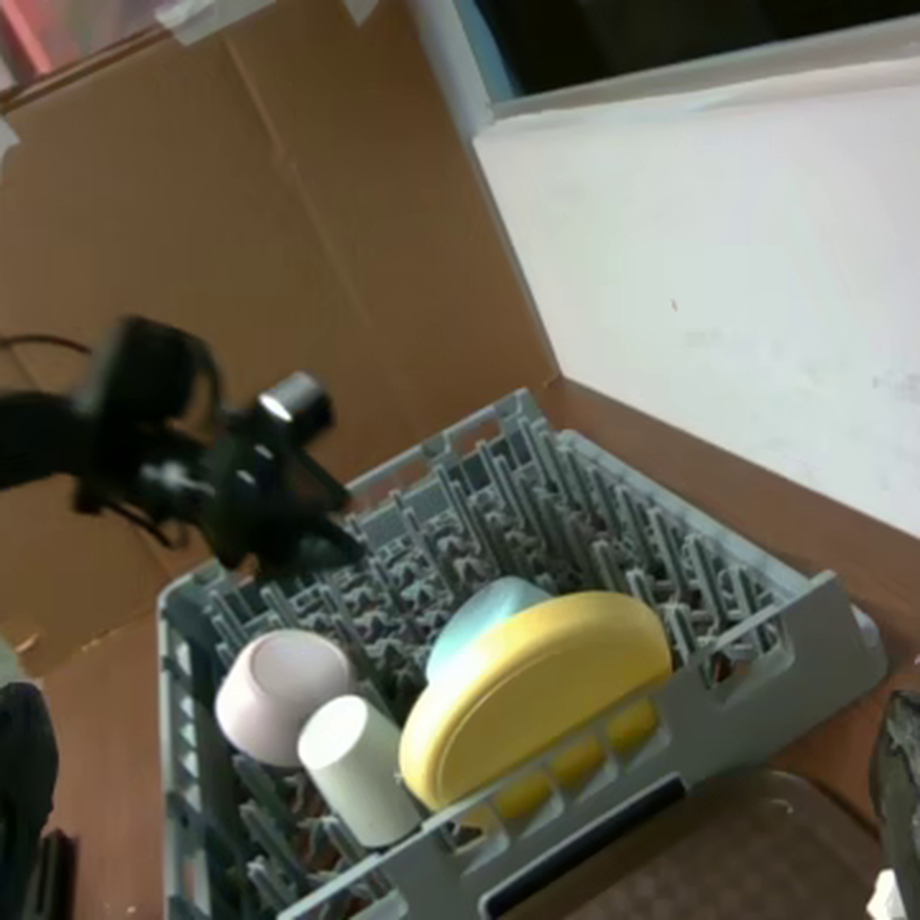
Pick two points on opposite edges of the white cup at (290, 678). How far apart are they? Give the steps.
Physical span ~ 11.0 cm
Edges: (241, 749), (320, 636)
Apparent span = sqrt((320 - 241)**2 + (749 - 636)**2) = 138 px
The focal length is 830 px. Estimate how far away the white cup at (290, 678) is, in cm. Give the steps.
Depth = focal length * physical span / apparent span = 830 * 11.0 / 138 = 66.2 cm
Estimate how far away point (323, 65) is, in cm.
96.3
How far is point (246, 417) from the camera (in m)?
0.551
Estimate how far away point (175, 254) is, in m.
0.964
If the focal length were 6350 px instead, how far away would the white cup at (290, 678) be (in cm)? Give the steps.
Depth = focal length * physical span / apparent span = 6350 * 11.0 / 138 = 506.2 cm
